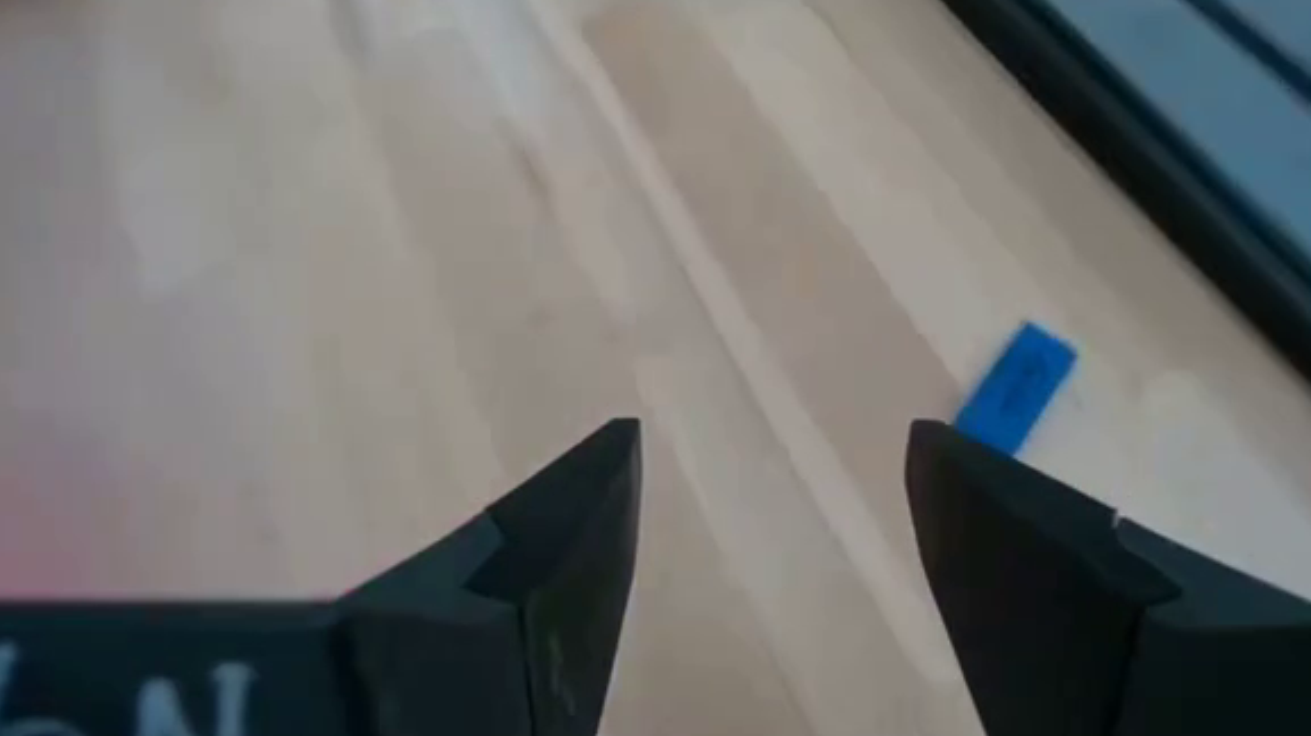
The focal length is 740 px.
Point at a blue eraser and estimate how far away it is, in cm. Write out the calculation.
Location: (998, 414)
Edges: (991, 372), (1044, 407)
Apparent size = √((1044 - 991)² + (407 - 372)²) = 64 px
Physical size ≈ 1.9 cm
Depth = focal length · physical size / apparent size = 740 · 1.9 / 64 = 22.0 cm
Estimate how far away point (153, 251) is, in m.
0.270
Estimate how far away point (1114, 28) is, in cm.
30.9
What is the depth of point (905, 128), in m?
0.292
